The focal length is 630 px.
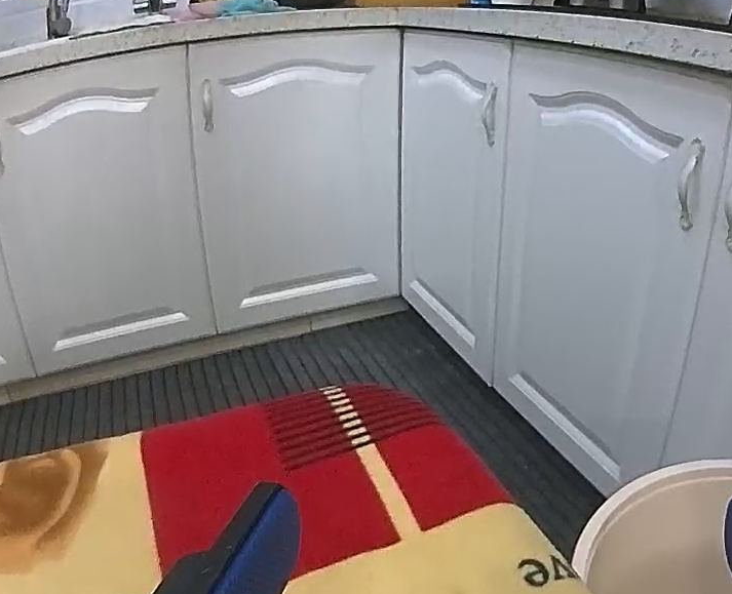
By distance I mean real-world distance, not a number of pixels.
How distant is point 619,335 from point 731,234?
256 mm

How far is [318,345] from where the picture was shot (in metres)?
1.497

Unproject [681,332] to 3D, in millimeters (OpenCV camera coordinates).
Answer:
(377, 41, 692)

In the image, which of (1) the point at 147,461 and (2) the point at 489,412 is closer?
(1) the point at 147,461

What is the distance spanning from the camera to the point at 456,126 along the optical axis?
115.5 centimetres

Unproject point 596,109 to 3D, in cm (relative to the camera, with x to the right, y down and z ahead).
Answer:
(29.4, -25.3, 76.8)

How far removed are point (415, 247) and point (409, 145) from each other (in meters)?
0.239

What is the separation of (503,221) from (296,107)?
1.783 feet

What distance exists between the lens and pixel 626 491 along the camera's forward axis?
40.0cm

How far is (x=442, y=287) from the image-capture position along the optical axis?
1349 mm

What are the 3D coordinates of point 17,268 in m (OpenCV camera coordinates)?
(-0.766, -0.071, 1.227)

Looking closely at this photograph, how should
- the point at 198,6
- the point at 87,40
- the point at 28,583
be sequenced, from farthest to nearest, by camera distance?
the point at 198,6
the point at 87,40
the point at 28,583

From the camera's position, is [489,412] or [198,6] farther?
[198,6]

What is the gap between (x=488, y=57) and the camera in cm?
100.3

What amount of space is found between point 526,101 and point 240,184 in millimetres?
667

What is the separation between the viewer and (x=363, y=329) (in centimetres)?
154.8

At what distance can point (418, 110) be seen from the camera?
4.263ft

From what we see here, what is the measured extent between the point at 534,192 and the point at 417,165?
0.454 metres

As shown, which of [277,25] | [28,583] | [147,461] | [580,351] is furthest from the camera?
[277,25]

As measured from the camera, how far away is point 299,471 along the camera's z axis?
0.350 meters

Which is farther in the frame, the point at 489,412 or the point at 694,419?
the point at 489,412

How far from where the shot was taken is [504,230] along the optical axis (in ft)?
3.466

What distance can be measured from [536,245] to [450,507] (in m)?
0.718
